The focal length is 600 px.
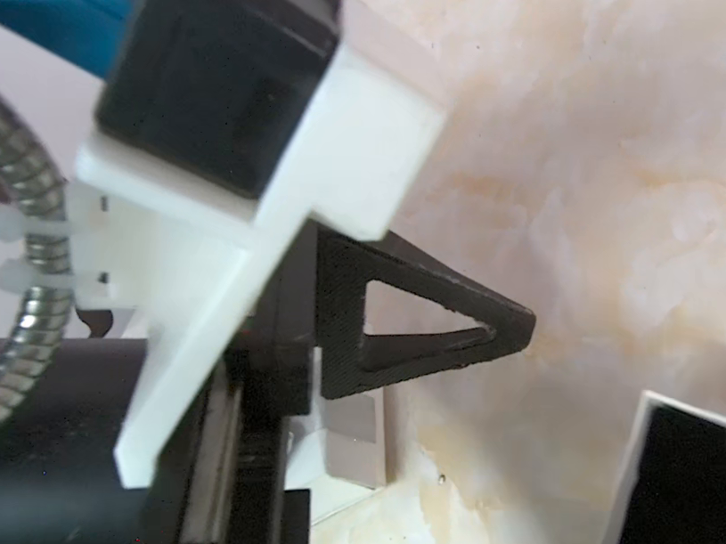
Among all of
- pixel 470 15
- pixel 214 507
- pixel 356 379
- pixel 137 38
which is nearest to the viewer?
pixel 137 38

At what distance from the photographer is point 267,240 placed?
0.106 m

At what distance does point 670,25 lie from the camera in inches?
9.13

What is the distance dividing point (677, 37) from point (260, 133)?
20.6 centimetres

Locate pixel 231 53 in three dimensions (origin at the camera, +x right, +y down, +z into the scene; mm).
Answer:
(-17, -28, 92)

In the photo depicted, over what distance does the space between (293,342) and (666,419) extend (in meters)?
0.095

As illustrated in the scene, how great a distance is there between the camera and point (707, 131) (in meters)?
0.198

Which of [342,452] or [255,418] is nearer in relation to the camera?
[255,418]

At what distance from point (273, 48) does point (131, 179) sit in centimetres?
2.8

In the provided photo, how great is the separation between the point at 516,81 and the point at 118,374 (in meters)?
0.230

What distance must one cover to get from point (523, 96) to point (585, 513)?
19.1 centimetres

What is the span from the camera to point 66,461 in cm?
13.7

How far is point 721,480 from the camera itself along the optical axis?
4.86 inches

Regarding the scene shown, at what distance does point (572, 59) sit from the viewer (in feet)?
0.898

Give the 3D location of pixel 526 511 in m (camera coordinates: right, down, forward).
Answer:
(0.057, 0.078, 0.198)

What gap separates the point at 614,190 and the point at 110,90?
18.3 centimetres

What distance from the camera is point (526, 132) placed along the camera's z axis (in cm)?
27.9

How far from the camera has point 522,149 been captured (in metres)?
0.276

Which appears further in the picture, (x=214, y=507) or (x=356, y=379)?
(x=356, y=379)

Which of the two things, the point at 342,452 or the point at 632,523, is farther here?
the point at 342,452

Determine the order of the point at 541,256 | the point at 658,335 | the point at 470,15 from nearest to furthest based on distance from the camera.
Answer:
the point at 658,335, the point at 541,256, the point at 470,15

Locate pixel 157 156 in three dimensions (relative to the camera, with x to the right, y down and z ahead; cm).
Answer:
(-2.9, -1.6, 10.2)

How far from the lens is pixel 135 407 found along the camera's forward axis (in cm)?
12.6
